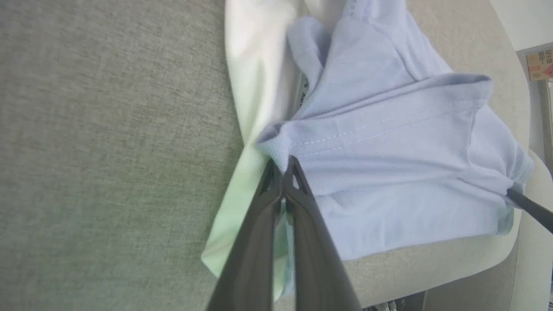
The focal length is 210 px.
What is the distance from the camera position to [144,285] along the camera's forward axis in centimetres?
10.1

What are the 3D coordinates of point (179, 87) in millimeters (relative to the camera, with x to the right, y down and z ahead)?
(-44, -28, 96)

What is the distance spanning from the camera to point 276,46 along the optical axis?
110mm

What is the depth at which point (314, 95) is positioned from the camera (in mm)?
107

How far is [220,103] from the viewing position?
106 millimetres

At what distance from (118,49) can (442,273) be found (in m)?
0.38

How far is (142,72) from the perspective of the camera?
0.09 m

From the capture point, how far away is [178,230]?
0.344ft

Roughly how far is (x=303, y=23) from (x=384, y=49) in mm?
45

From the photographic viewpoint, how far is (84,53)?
3.13 inches

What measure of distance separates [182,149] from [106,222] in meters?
0.05

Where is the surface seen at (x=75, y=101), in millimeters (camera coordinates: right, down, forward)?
(-79, -18, 80)

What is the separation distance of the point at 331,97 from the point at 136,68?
0.09 meters

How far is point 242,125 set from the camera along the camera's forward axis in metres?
0.11

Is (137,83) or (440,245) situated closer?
(137,83)

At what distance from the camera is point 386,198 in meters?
0.16

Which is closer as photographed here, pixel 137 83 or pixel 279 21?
pixel 137 83

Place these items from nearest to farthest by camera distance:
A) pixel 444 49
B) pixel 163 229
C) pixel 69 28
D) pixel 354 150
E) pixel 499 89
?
pixel 69 28 < pixel 163 229 < pixel 354 150 < pixel 444 49 < pixel 499 89

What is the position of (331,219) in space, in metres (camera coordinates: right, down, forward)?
(0.035, 0.045, 0.131)

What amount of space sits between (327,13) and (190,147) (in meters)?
0.11

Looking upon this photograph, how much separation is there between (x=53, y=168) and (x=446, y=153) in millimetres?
221

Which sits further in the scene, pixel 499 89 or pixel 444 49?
pixel 499 89

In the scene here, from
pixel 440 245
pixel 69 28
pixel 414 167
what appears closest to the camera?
pixel 69 28
